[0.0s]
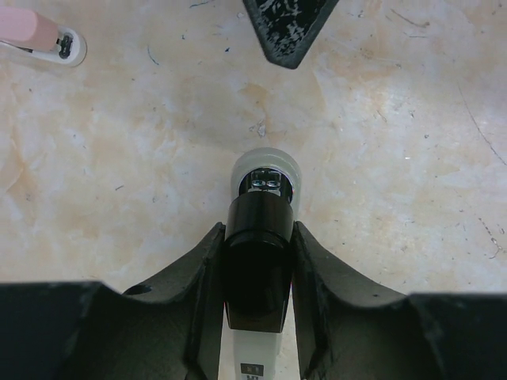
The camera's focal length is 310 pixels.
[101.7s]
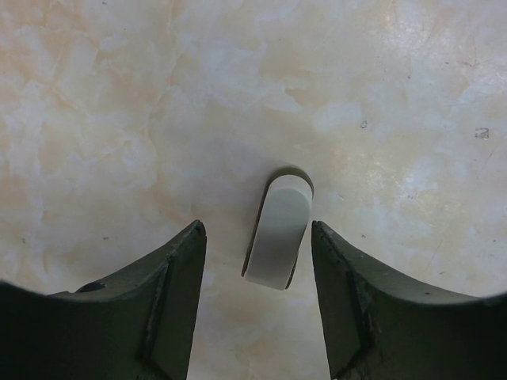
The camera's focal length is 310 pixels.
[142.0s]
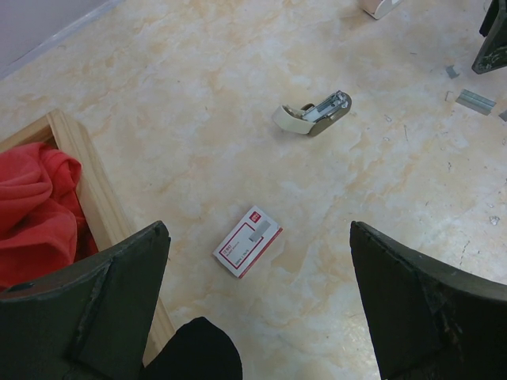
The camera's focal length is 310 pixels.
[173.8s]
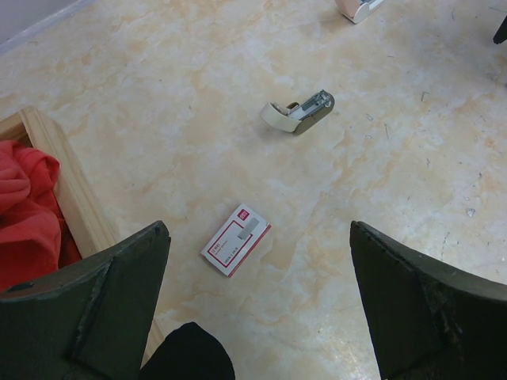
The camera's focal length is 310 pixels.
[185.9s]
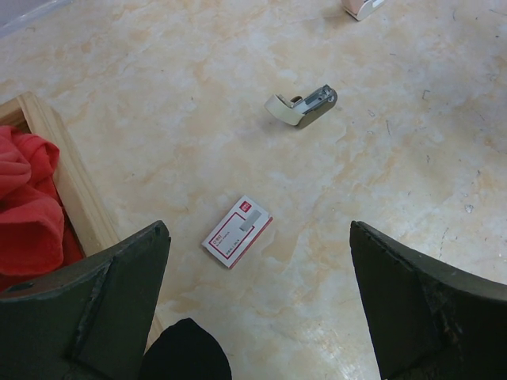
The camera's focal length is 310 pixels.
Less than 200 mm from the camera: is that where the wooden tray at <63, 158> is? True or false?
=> false
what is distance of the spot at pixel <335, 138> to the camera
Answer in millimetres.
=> The depth of the spot at pixel <335, 138> is 354 mm.
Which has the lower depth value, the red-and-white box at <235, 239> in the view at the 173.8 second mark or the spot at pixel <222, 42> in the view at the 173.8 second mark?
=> Weighing the red-and-white box at <235, 239> in the view at the 173.8 second mark against the spot at pixel <222, 42> in the view at the 173.8 second mark for camera distance, the nearer is the red-and-white box at <235, 239> in the view at the 173.8 second mark.
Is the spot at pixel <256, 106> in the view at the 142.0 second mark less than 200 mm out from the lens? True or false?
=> false
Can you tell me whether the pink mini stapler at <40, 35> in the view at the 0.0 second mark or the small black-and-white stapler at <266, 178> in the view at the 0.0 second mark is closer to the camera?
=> Weighing the pink mini stapler at <40, 35> in the view at the 0.0 second mark against the small black-and-white stapler at <266, 178> in the view at the 0.0 second mark for camera distance, the nearer is the small black-and-white stapler.
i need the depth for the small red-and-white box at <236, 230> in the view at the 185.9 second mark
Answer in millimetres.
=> The small red-and-white box at <236, 230> in the view at the 185.9 second mark appears at a camera distance of 316 mm.
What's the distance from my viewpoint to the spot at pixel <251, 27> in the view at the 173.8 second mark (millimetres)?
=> The distance from the camera to the spot at pixel <251, 27> in the view at the 173.8 second mark is 412 mm.
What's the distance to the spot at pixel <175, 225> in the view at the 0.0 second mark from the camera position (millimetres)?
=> The camera is separated from the spot at pixel <175, 225> in the view at the 0.0 second mark by 234 mm.
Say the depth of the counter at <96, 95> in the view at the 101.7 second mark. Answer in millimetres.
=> The image puts the counter at <96, 95> in the view at the 101.7 second mark at a depth of 179 mm.
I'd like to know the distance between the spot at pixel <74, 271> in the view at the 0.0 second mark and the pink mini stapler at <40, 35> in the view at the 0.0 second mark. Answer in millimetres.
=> The pink mini stapler at <40, 35> in the view at the 0.0 second mark lies at a distance from the spot at pixel <74, 271> in the view at the 0.0 second mark of about 175 mm.
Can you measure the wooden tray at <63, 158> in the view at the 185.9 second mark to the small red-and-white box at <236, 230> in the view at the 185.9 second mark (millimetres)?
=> The distance separating the wooden tray at <63, 158> in the view at the 185.9 second mark and the small red-and-white box at <236, 230> in the view at the 185.9 second mark is roughly 190 mm.
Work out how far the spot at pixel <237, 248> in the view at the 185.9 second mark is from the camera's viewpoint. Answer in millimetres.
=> From the lens, the spot at pixel <237, 248> in the view at the 185.9 second mark is about 311 mm away.
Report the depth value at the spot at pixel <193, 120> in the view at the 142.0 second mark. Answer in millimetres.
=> The estimated depth of the spot at pixel <193, 120> in the view at the 142.0 second mark from the camera is 387 mm.
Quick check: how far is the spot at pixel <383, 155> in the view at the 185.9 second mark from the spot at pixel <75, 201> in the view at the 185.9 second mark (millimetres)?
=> In the real scene, the spot at pixel <383, 155> in the view at the 185.9 second mark and the spot at pixel <75, 201> in the view at the 185.9 second mark are separated by 321 mm, point to point.
